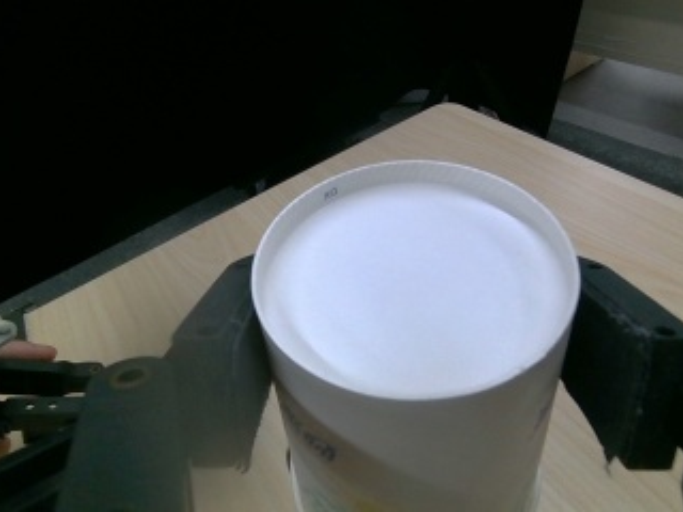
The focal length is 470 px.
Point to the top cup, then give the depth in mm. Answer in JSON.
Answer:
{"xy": [415, 321], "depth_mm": 75}

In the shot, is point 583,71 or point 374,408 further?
point 583,71

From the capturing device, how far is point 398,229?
89 mm

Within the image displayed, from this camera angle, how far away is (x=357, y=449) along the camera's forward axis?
72 mm

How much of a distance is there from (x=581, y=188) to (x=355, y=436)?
1.403 feet

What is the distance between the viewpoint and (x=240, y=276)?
3.61 inches

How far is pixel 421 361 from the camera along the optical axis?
0.071 m

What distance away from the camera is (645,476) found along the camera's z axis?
0.244m

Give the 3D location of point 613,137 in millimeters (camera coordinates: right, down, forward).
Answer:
(1008, -440, 1650)

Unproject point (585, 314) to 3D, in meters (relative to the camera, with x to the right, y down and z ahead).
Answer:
(0.044, 0.011, 0.081)

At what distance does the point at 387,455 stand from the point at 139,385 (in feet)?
0.122

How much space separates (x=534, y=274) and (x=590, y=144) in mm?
1847

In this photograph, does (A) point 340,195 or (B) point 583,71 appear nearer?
(A) point 340,195

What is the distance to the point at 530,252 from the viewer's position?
81 millimetres

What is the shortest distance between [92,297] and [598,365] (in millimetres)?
448

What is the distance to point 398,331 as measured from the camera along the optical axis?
0.075m

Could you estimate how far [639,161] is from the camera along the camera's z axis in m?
1.531

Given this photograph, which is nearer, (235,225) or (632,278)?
(632,278)
